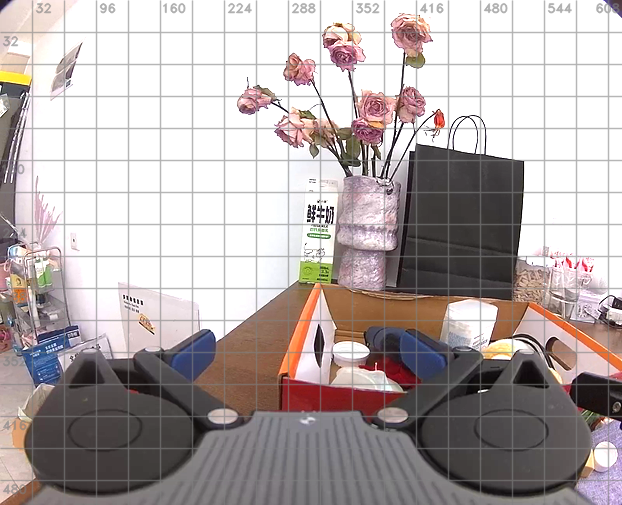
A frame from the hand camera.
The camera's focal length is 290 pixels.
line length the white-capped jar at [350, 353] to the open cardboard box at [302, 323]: 9.6 cm.
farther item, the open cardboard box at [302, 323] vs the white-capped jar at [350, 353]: The white-capped jar.
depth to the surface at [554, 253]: 52.1 cm.
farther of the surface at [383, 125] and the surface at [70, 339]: The surface at [70, 339].
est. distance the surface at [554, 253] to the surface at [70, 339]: 190.4 cm.
